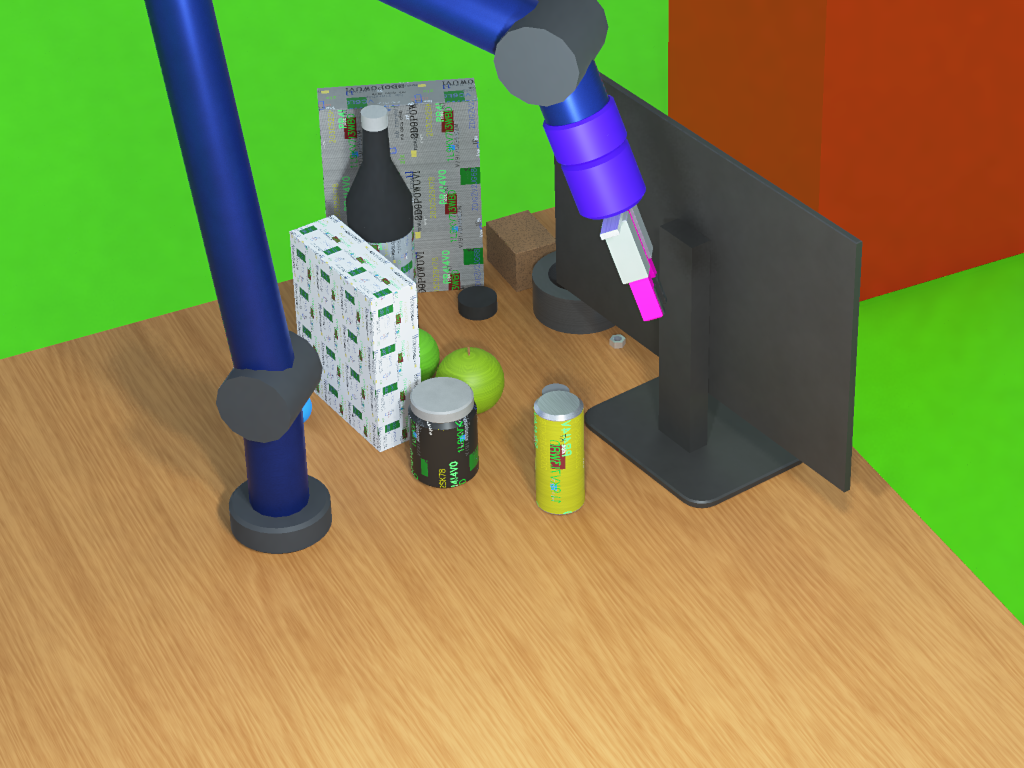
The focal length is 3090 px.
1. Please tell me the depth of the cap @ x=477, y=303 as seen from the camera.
The depth is 12.0ft.
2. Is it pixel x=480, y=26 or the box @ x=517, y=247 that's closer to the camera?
Pixel x=480, y=26 is the nearer one.
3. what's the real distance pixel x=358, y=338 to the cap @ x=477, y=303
It comes to 1.0ft.
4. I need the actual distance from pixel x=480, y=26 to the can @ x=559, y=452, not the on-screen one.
Estimated: 1.9ft.
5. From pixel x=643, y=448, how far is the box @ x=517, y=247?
They're about 1.2ft apart.
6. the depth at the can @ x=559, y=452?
The can @ x=559, y=452 sits about 10.8ft away.
